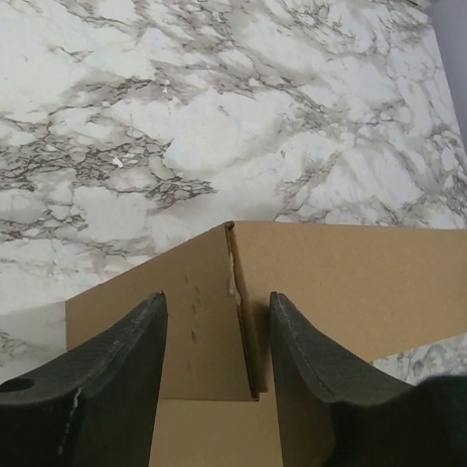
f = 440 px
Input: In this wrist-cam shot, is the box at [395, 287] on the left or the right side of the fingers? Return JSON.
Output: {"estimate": "right"}
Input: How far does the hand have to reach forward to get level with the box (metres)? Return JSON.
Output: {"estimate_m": 0.033}
